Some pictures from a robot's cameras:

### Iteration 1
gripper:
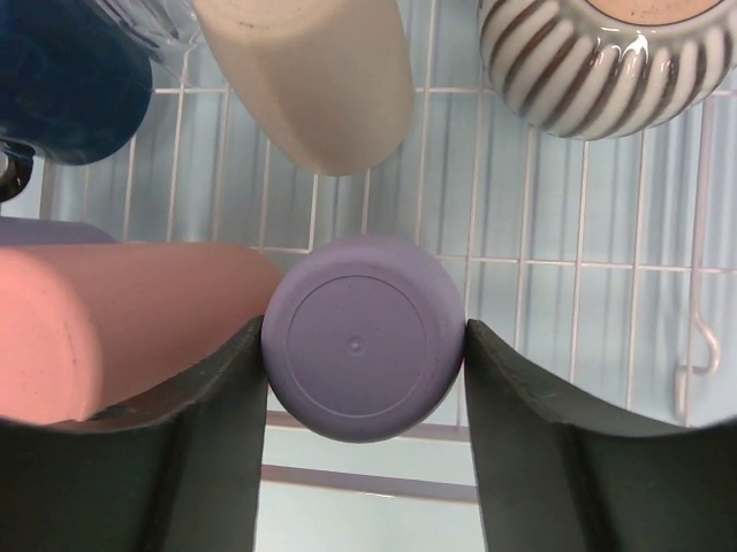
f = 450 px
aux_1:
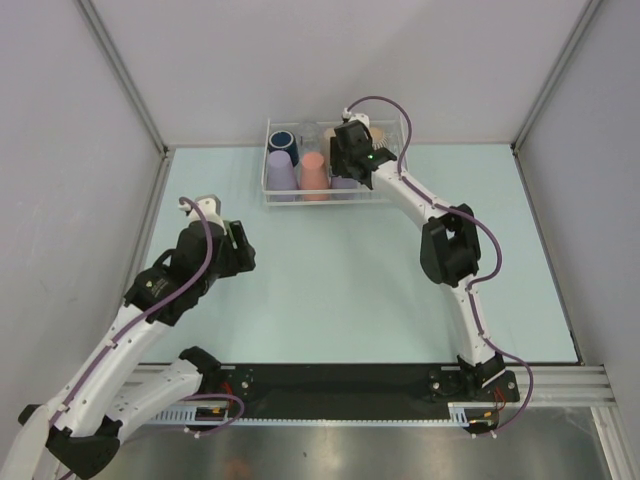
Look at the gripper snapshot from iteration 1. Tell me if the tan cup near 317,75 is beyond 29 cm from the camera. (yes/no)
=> no

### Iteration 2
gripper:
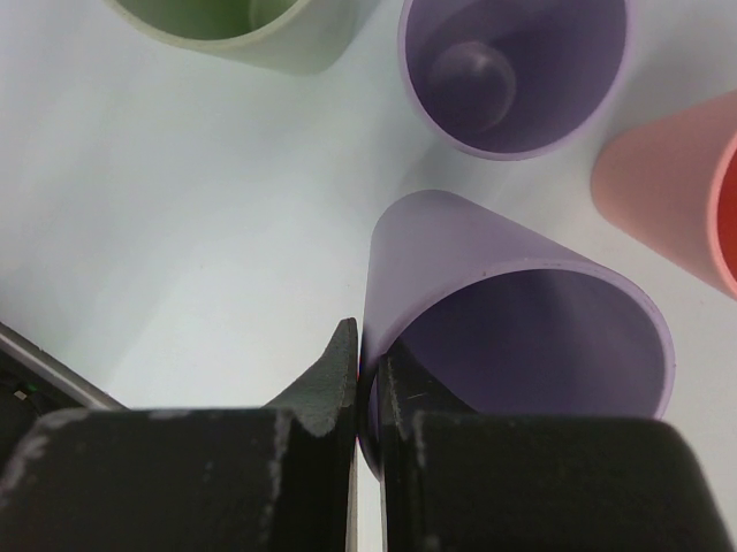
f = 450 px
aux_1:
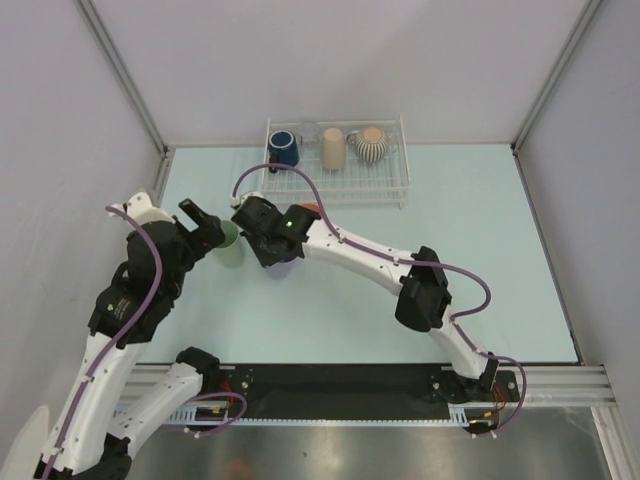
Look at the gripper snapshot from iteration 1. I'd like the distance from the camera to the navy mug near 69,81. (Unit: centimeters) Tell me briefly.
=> Maybe 19.6 cm.
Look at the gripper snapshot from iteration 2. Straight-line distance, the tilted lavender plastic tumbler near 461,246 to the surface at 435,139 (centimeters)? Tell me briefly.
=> Roughly 15.0 cm in a straight line.
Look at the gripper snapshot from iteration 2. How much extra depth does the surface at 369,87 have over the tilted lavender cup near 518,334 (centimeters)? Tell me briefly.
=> The surface at 369,87 sits 7.1 cm further back.
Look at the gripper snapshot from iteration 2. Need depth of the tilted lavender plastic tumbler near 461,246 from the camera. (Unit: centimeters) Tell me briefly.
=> About 12.5 cm from the camera.
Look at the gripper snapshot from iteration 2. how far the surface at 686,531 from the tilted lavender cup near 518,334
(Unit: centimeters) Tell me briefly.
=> It comes to 15.7 cm.
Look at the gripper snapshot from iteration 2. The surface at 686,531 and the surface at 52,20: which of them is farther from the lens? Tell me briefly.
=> I think the surface at 52,20.
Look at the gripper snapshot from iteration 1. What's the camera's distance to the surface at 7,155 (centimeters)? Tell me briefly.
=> Roughly 23.4 cm from the viewpoint.
